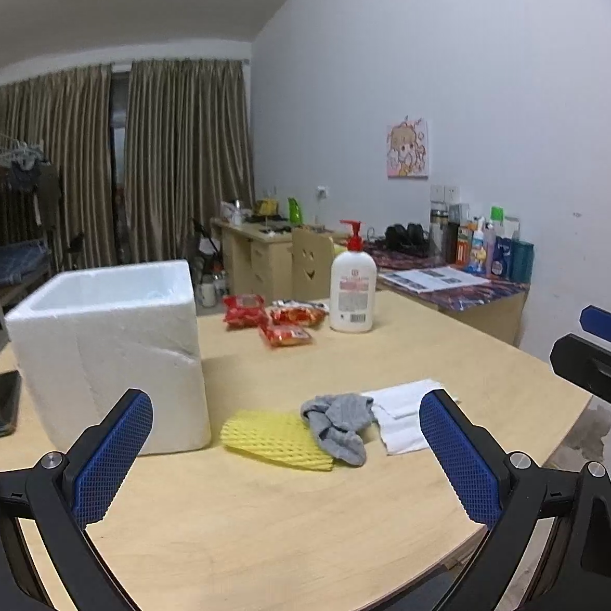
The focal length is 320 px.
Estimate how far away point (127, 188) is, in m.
3.098
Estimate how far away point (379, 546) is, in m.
0.182
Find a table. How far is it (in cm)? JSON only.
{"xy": [262, 524], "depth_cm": 20.9}
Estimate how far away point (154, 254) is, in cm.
340.7
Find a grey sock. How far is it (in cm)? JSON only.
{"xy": [339, 425], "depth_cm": 28.4}
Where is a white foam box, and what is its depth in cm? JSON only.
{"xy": [111, 352], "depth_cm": 23.2}
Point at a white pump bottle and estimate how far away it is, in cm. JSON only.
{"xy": [352, 290], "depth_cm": 54.1}
